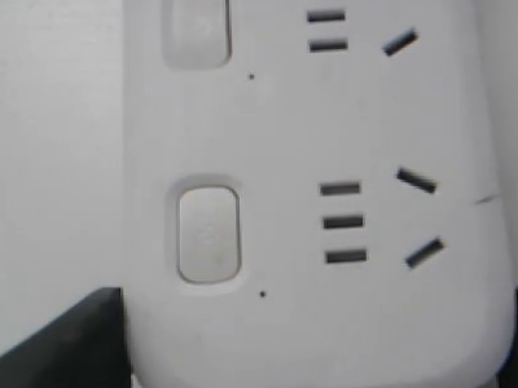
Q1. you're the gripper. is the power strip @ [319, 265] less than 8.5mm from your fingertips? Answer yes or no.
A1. No

